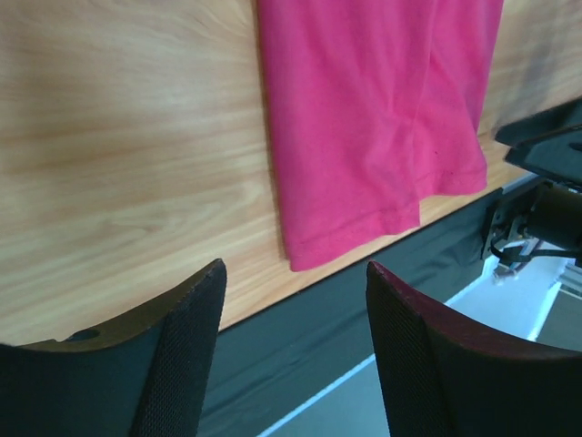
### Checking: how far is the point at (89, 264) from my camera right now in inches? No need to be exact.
Looking through the camera, the point at (89, 264) is about 6 in away.

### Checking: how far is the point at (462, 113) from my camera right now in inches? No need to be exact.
Looking through the camera, the point at (462, 113) is about 9 in away.

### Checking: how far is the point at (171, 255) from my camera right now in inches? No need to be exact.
Looking through the camera, the point at (171, 255) is about 7 in away.

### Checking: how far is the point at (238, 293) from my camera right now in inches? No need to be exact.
Looking through the camera, the point at (238, 293) is about 8 in away.

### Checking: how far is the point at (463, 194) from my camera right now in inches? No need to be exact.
Looking through the camera, the point at (463, 194) is about 11 in away.

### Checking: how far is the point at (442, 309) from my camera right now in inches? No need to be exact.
Looking through the camera, the point at (442, 309) is about 4 in away.

